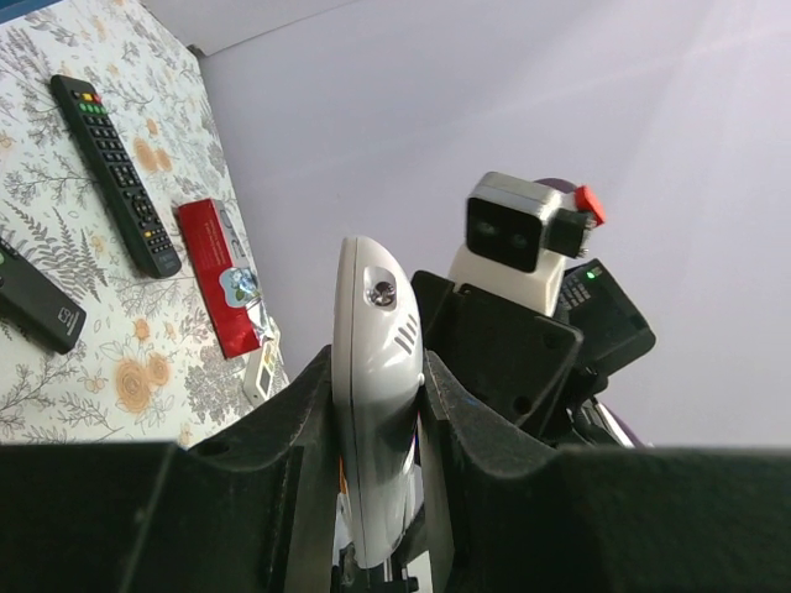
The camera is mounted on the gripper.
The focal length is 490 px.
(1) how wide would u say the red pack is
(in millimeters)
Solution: I'd estimate 64 mm.
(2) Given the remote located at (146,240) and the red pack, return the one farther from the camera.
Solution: Probably the red pack.
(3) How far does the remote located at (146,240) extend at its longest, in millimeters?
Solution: 183 mm or so.
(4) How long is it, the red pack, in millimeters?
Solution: Looks like 180 mm.
